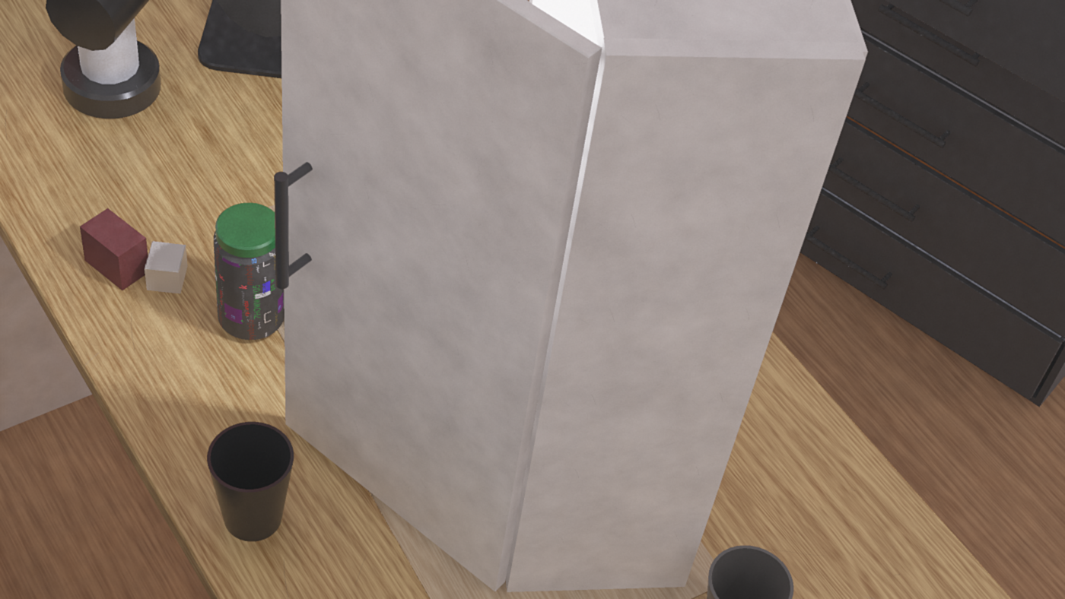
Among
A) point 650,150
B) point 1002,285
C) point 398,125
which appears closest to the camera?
point 650,150

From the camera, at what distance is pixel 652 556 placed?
4.855ft

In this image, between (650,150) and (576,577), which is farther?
(576,577)

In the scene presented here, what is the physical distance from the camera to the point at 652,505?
141.5cm

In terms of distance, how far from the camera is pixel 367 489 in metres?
1.554

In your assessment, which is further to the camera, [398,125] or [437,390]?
[437,390]

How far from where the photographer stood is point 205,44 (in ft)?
6.294

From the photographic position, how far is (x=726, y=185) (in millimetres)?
1116

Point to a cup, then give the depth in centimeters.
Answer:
[251, 468], 151.6 centimeters

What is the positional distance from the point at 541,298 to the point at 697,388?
17.2 cm

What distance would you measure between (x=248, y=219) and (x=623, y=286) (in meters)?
0.515

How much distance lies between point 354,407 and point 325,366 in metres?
0.045

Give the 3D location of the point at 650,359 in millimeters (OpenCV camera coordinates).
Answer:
(89, 46, 1257)

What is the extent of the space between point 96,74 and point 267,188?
9.00 inches

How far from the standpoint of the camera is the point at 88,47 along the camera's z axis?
1767 millimetres

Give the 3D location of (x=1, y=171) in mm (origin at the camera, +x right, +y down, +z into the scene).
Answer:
(-565, -136, 1771)

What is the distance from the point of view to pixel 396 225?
49.80 inches

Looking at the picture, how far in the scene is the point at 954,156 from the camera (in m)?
2.549
